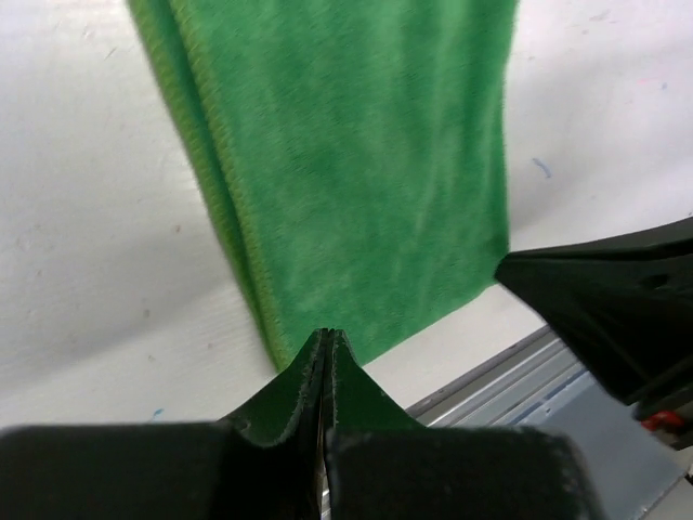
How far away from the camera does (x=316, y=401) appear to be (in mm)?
85

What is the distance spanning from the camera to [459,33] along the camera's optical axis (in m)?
0.19

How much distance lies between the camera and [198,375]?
0.19 meters

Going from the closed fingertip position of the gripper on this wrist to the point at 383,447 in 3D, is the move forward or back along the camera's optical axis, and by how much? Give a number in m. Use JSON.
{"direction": "back", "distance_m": 0.116}

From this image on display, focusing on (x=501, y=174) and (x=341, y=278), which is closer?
(x=341, y=278)

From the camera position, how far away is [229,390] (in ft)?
0.65

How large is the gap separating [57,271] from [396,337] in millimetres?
162

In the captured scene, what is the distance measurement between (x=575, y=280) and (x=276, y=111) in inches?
5.50

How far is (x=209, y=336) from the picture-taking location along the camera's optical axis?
0.602 feet

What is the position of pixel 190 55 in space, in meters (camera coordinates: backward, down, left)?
(-0.138, -0.068, 0.054)

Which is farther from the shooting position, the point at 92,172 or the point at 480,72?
the point at 480,72

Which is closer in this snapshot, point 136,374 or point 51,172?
point 51,172

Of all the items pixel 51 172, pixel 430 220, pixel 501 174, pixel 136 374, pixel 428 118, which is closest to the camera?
pixel 51 172

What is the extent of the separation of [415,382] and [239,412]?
0.21m

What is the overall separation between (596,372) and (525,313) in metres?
0.13

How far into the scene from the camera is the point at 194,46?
13.7 cm

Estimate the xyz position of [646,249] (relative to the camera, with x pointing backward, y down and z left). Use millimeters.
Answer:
(-156, -5, -109)

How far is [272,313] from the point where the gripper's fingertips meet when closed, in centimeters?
5.0

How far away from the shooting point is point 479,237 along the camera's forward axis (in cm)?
24.5

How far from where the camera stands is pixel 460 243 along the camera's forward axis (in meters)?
0.24

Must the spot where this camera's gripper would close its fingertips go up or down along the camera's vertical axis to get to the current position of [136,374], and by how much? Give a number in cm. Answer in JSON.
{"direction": "down", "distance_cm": 2.1}

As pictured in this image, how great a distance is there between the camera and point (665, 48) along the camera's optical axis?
287 mm

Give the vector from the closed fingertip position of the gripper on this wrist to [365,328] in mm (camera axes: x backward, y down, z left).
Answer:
(-73, 10, -14)

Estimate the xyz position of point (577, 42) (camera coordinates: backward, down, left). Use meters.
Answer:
(-0.241, -0.127, -0.129)

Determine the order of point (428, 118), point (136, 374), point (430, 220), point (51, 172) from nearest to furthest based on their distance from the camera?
point (51, 172)
point (136, 374)
point (428, 118)
point (430, 220)

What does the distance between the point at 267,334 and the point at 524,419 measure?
0.28 metres

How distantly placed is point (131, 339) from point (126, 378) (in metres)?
0.02
